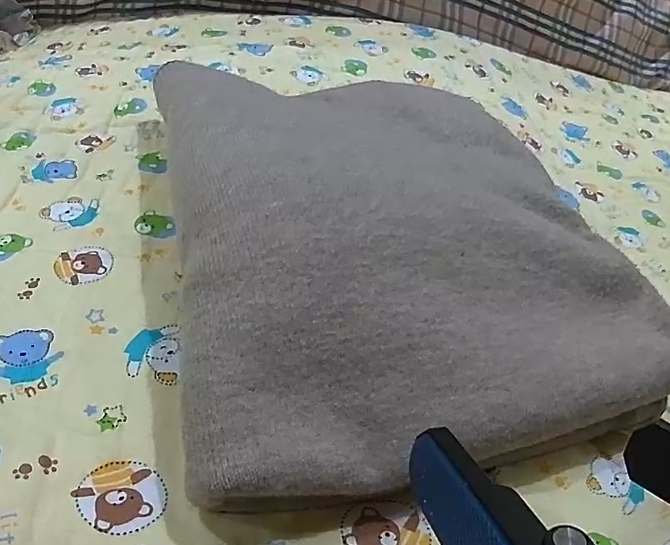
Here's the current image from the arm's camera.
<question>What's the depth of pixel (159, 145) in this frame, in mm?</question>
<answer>~344 millimetres</answer>
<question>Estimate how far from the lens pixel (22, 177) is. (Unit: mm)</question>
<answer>~289 millimetres</answer>
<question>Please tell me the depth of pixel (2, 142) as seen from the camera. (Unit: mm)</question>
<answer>~321 millimetres</answer>
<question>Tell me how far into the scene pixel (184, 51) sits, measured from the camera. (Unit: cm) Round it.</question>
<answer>~45 centimetres</answer>
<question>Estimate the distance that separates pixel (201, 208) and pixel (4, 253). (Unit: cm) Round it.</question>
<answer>~13 centimetres</answer>
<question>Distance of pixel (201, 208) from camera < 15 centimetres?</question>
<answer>nope</answer>
